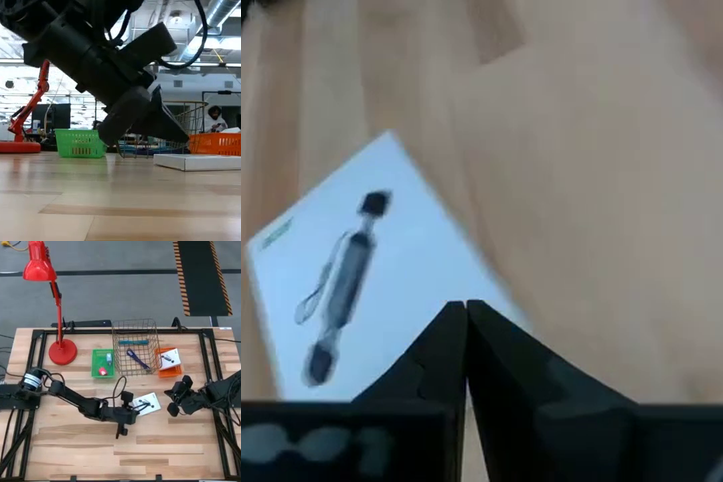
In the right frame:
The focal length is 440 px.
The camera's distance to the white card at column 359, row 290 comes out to 5.9 in.
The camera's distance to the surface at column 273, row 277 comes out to 6.6 in.
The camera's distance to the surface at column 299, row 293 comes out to 6.2 in.
